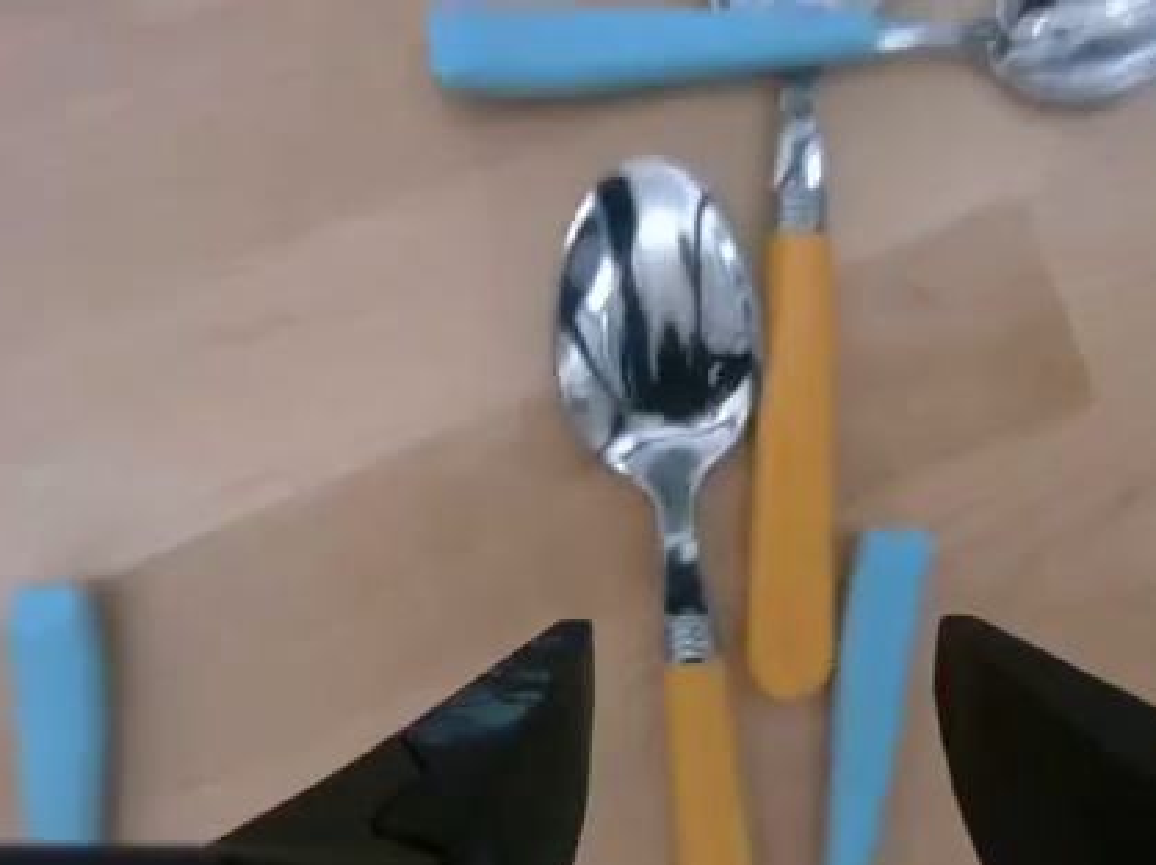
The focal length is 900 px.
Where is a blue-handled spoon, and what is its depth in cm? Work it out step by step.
Pixel: (867, 722)
Edges: (827, 757), (893, 765)
Span in pixels = √((893 − 827)² + (765 − 757)²) = 66 px
Physical span ≈ 1.4 cm
Depth = focal length × physical span / span in pixels = 900 × 1.4 / 66 = 19.1 cm
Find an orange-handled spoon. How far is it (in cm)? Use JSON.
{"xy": [670, 526], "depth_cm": 18.6}
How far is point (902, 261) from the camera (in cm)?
18.8
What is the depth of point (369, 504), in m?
0.18
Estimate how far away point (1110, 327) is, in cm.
19.3
